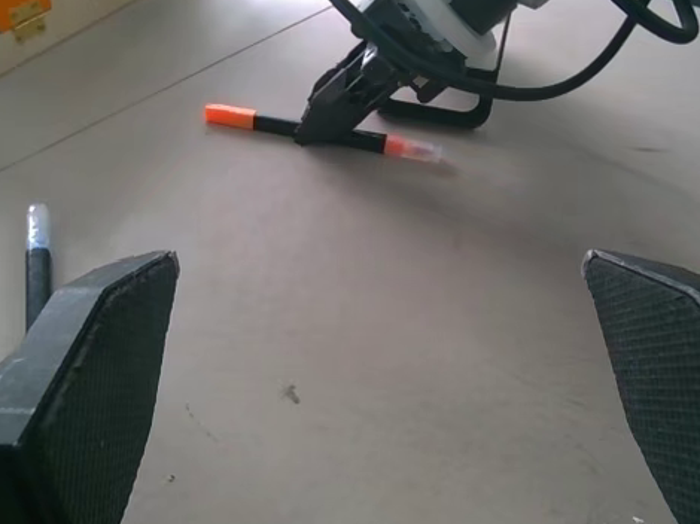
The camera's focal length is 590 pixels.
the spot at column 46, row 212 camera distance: 28 centimetres.
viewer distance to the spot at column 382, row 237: 29 centimetres.
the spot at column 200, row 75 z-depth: 39 centimetres.
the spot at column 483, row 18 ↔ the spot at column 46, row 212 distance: 23 centimetres.
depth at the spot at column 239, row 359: 23 centimetres.
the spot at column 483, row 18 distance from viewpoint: 29 centimetres.
